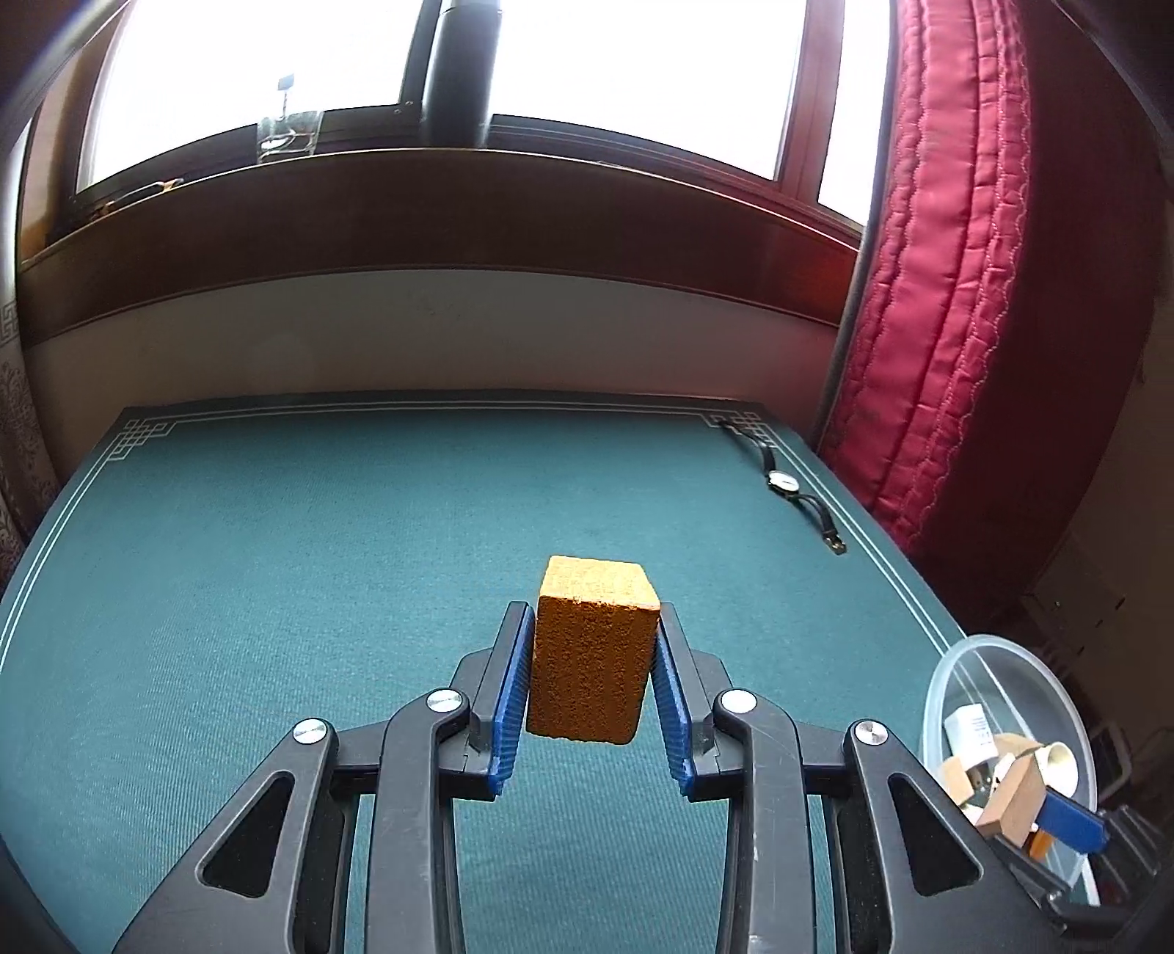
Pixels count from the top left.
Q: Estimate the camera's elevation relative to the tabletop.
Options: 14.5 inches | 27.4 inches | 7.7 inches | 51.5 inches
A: 7.7 inches
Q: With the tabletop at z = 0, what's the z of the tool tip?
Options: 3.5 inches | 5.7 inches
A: 3.5 inches
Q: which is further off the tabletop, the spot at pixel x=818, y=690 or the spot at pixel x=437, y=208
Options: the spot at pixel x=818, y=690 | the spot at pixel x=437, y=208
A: the spot at pixel x=437, y=208
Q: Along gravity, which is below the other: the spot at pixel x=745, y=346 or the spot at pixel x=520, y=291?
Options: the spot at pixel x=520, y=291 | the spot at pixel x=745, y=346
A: the spot at pixel x=745, y=346
